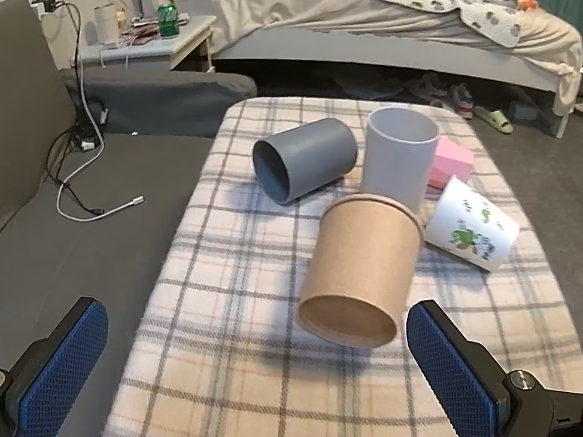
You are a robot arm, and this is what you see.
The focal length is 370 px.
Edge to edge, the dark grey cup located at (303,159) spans 7.2 cm.
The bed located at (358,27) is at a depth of 138.2 cm.
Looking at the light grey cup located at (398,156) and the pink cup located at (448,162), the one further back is the pink cup.
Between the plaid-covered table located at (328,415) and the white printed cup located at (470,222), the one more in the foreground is the plaid-covered table.
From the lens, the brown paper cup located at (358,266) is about 23.0 cm away.
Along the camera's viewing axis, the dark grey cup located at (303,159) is 36.4 cm out.
